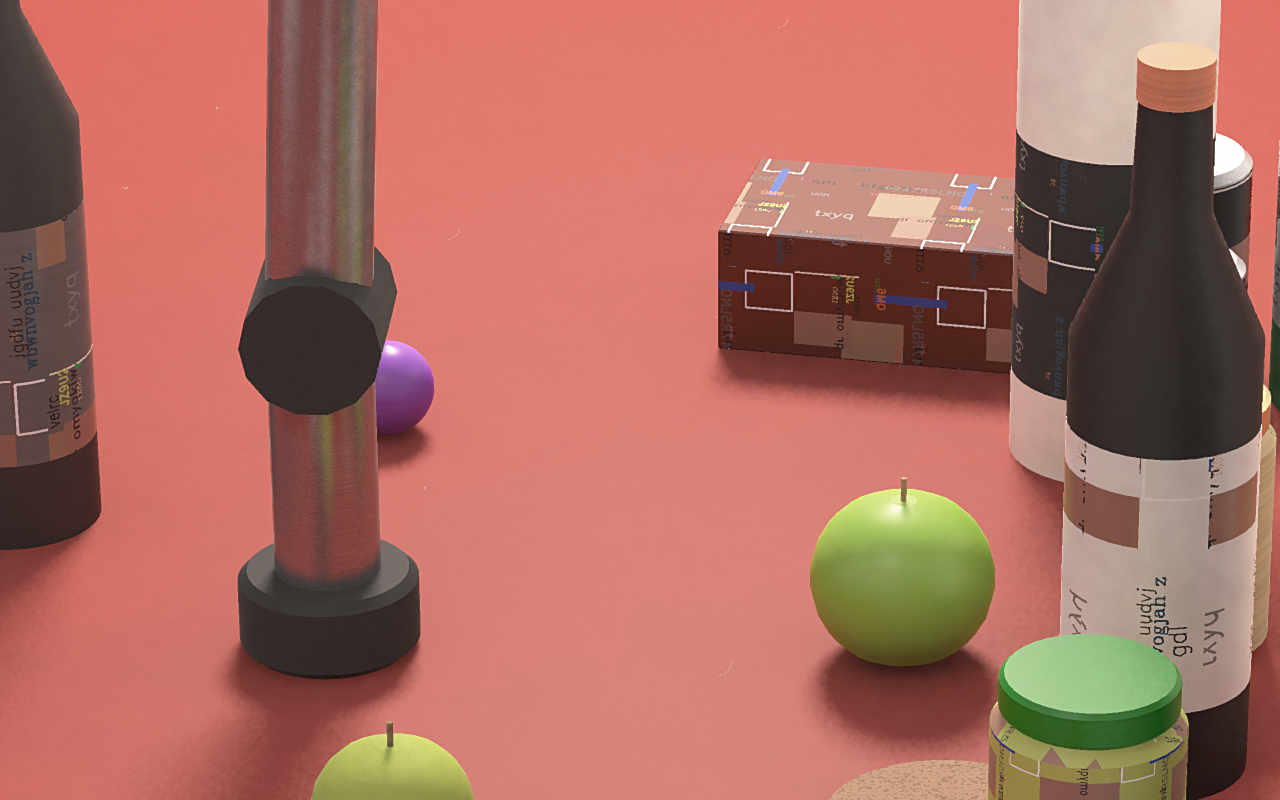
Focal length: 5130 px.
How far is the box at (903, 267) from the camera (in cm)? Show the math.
Real size ≈ 14.0 cm
Endpoints: (718, 252), (1012, 276)
Size in the image = √((1012 - 718)² + (276 - 252)²) = 295 px
Distance = focal length × real size / size in the image = 5130 × 14.0 / 295 = 243.5 cm
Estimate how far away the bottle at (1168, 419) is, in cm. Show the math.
Real size ≈ 7.5 cm
Endpoints: (1066, 415), (1261, 424)
Size in the image = √((1261 - 1066)² + (424 - 415)²) = 195 px
Distance = focal length × real size / size in the image = 5130 × 7.5 / 195 = 197.3 cm
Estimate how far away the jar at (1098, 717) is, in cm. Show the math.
Real size ≈ 7.1 cm
Endpoints: (990, 717), (1186, 717)
Size in the image = 1186 - 990 = 196 px
Distance = focal length × real size / size in the image = 5130 × 7.1 / 196 = 185.8 cm
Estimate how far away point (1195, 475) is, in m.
1.97
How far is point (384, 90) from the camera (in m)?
2.76
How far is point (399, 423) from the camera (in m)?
2.34
